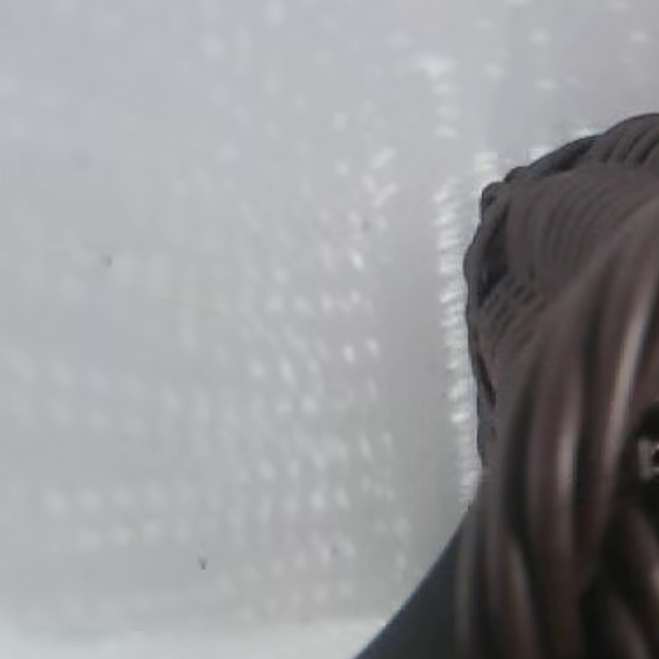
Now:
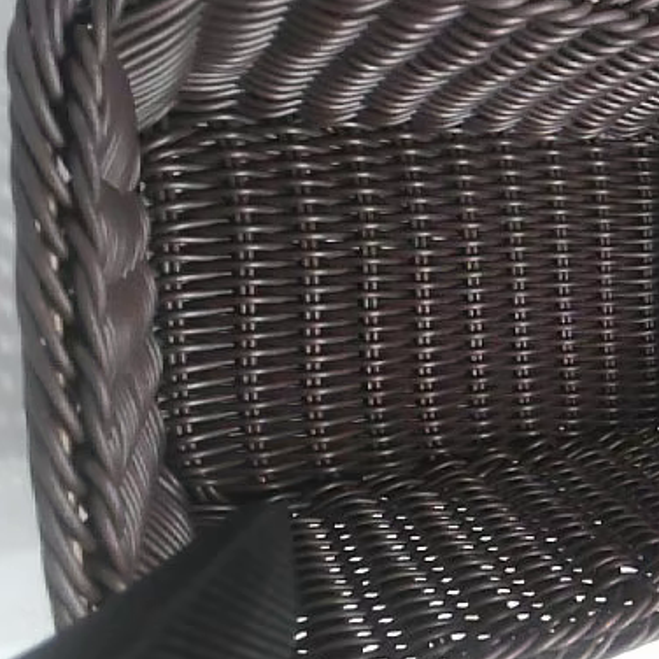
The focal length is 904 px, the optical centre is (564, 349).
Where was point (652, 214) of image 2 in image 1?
out of view
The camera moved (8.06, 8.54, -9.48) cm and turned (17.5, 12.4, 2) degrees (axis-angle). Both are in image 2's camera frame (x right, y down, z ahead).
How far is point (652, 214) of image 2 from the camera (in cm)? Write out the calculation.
Match in image 1: out of view, so can't triangulate
Estimated depth ≈ 36.5 cm
